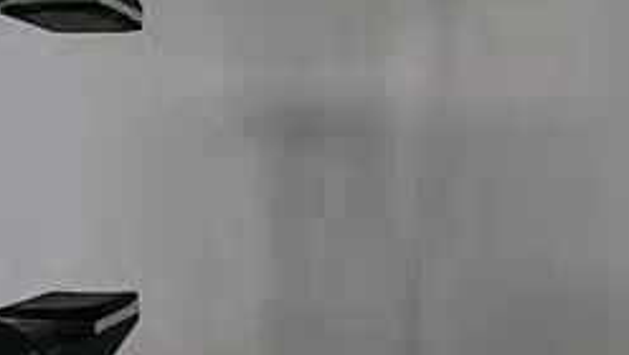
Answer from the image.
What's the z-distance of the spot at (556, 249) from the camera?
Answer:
23.4cm
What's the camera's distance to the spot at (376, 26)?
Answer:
24.0cm
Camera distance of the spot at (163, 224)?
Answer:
24.2cm
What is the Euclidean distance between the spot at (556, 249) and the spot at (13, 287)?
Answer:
23.5cm
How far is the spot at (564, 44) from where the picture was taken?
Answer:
23.6cm
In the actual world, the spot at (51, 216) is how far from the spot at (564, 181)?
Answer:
22.2cm
